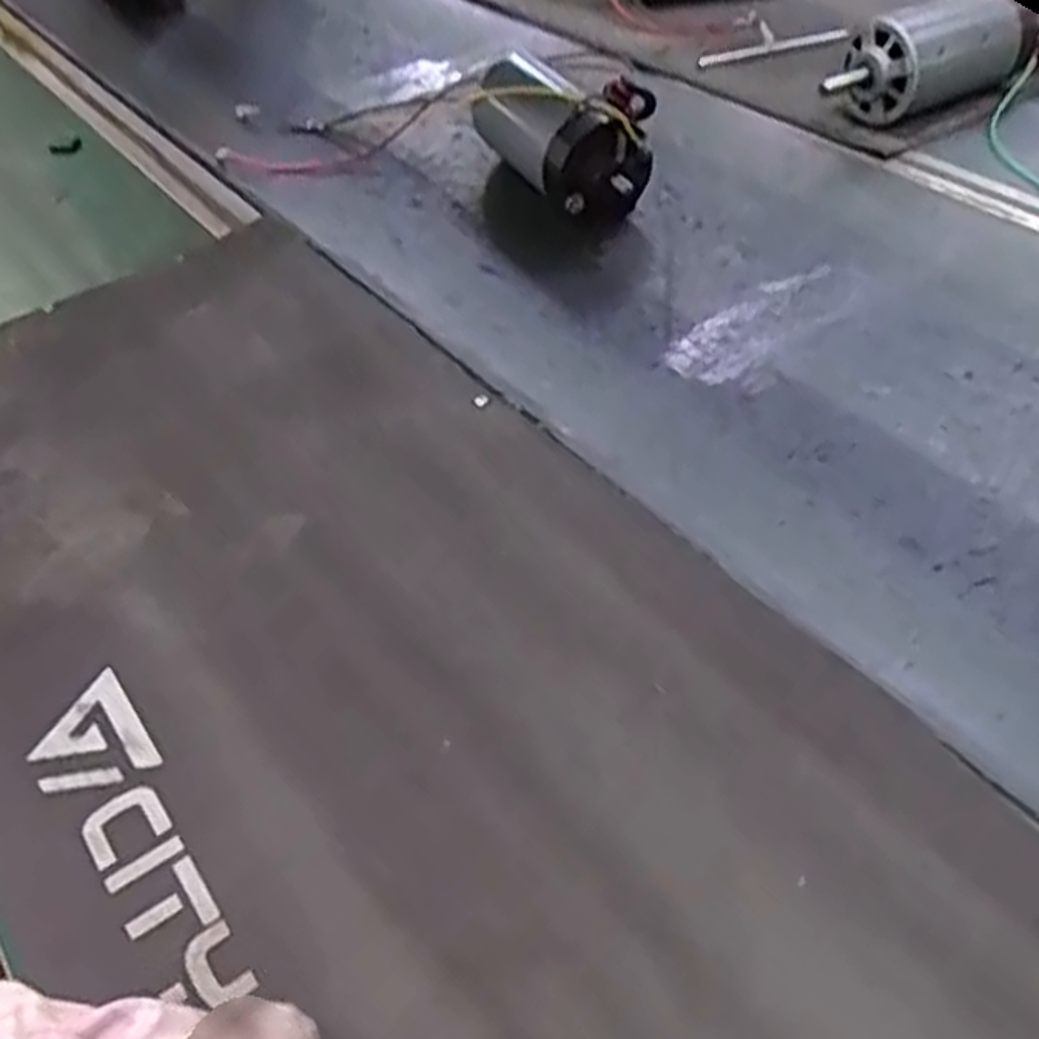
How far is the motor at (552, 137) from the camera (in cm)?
81.9
